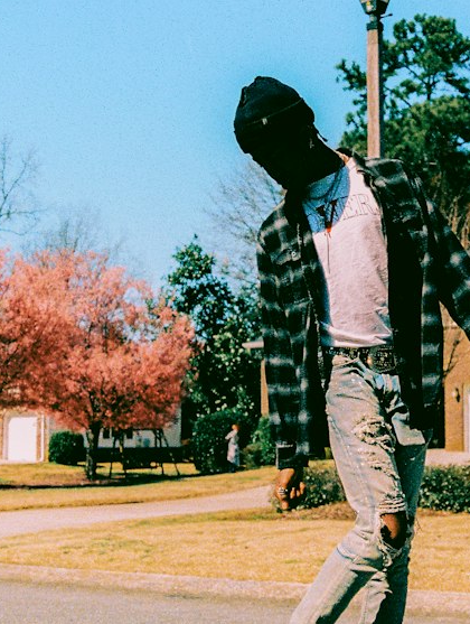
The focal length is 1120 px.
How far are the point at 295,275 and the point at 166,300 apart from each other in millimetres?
38683

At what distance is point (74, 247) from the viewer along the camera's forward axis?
53933mm

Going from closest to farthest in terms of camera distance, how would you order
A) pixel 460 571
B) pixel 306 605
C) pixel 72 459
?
1. pixel 306 605
2. pixel 460 571
3. pixel 72 459

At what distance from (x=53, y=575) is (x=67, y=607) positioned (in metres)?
1.97

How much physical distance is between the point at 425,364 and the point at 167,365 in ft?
96.8

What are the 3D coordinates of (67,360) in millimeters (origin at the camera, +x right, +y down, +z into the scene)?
(-4509, 1322, 30925)

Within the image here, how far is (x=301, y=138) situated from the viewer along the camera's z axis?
144 inches

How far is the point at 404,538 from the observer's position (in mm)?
3420

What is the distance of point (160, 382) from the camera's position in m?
32.2

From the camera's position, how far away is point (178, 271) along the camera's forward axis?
44.8 metres

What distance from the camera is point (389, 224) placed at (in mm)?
3646

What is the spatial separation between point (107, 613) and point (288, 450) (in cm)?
422

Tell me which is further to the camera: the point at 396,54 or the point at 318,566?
the point at 396,54

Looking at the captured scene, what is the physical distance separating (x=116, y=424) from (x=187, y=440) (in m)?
12.5

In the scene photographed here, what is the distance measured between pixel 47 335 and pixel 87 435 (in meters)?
3.45

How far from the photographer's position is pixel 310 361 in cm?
366

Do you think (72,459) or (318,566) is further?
(72,459)

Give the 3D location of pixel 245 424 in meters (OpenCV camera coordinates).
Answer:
(0.36, 3.61, 36.02)

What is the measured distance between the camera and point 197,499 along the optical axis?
22.7 metres

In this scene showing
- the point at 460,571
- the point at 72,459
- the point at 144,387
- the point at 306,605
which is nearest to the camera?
the point at 306,605

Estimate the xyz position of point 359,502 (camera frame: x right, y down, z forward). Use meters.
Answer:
(0.39, 0.59, 3.44)

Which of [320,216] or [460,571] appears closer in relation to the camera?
[320,216]

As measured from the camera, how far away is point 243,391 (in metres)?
42.5
